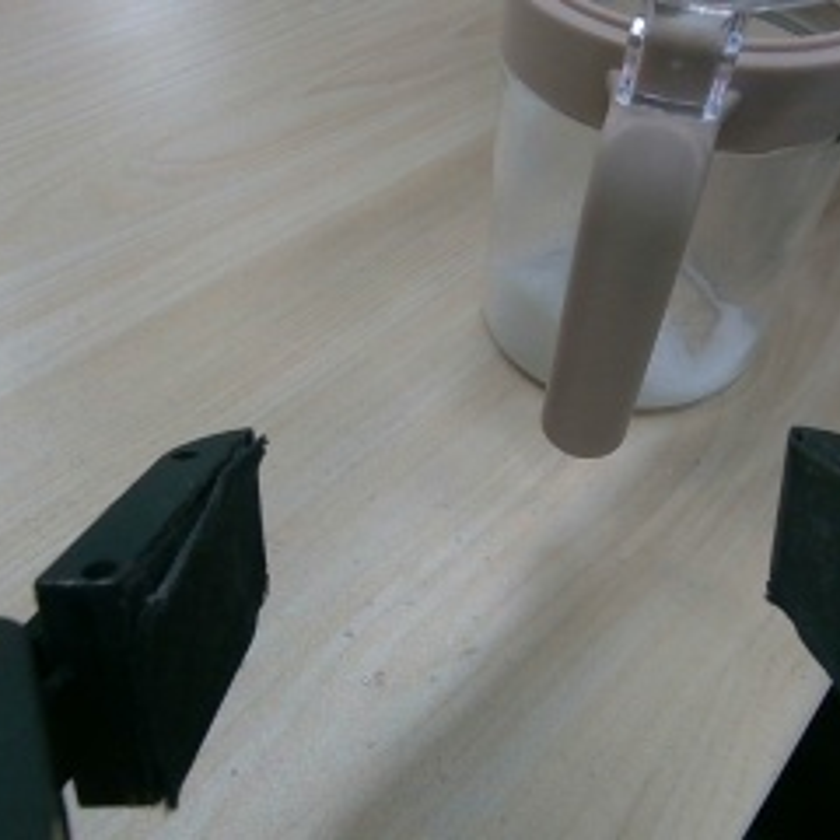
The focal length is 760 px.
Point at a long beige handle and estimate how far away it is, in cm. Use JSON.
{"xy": [645, 187], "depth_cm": 11.9}
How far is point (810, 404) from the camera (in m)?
0.203
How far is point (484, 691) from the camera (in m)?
0.148
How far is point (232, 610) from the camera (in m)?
0.087
